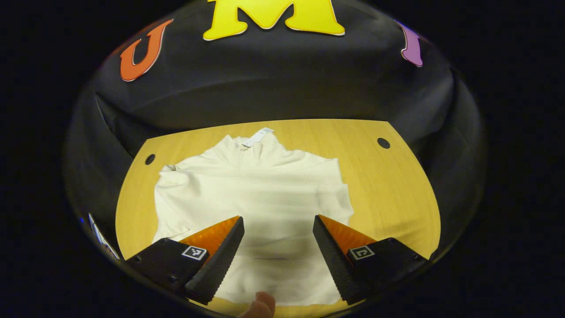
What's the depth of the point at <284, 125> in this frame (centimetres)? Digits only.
45.1

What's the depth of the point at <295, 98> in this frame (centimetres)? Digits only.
36.7

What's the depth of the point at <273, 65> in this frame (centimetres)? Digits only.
27.3

